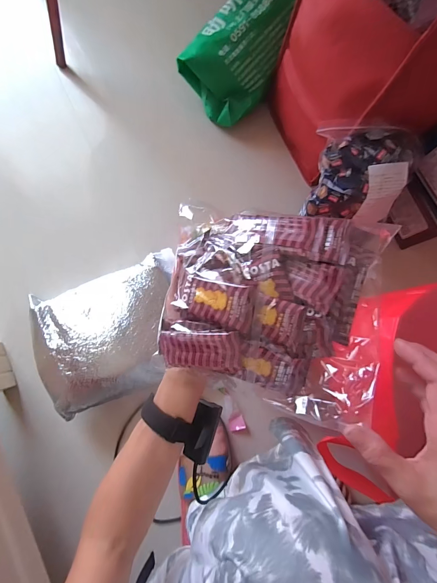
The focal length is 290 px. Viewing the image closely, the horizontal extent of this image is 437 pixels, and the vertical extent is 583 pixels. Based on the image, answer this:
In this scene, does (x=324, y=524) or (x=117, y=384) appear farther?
(x=117, y=384)

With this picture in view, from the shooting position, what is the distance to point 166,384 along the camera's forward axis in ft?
1.155

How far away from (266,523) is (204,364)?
14.5cm

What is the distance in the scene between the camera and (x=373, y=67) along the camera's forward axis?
39.8 centimetres

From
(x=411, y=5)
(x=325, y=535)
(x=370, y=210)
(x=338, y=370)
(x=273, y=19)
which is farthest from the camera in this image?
(x=273, y=19)

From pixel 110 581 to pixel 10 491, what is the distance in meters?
0.338

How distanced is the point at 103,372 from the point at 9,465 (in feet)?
0.819

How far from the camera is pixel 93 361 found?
1.693ft

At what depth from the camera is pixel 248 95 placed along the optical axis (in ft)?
1.983

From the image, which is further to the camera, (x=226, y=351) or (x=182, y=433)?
(x=182, y=433)

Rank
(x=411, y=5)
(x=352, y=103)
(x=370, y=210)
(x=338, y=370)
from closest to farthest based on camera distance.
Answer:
(x=338, y=370) → (x=411, y=5) → (x=352, y=103) → (x=370, y=210)

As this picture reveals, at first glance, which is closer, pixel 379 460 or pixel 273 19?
pixel 379 460

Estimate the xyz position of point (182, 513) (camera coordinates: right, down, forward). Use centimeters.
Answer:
(-6.8, 42.1, 54.7)

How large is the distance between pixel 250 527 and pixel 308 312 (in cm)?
19.8

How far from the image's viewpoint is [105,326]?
53.6cm

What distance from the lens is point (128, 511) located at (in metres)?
0.300

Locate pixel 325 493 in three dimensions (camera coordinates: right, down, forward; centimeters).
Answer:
(9.3, 17.5, 25.0)

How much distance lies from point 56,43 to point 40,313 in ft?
1.881

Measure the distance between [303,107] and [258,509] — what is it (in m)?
0.629

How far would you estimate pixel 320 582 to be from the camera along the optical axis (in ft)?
0.636

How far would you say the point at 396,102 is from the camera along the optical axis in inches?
17.08

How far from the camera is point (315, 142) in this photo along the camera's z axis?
1.843 feet

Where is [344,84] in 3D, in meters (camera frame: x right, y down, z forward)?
(0.192, -0.317, 0.443)
